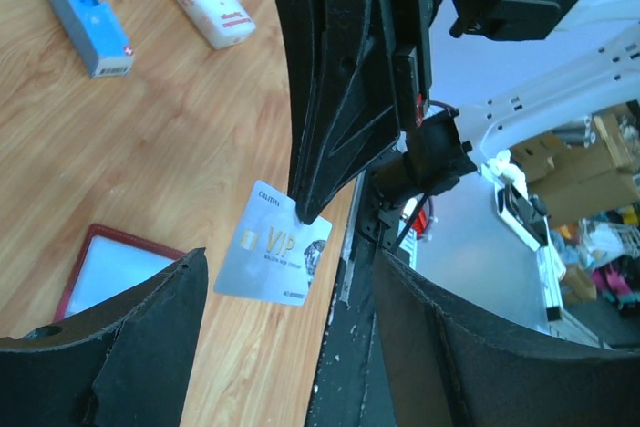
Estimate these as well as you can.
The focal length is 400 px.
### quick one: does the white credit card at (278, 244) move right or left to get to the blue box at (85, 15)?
left

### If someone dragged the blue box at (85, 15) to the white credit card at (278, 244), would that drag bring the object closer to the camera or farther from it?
closer

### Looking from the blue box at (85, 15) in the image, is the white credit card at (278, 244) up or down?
down

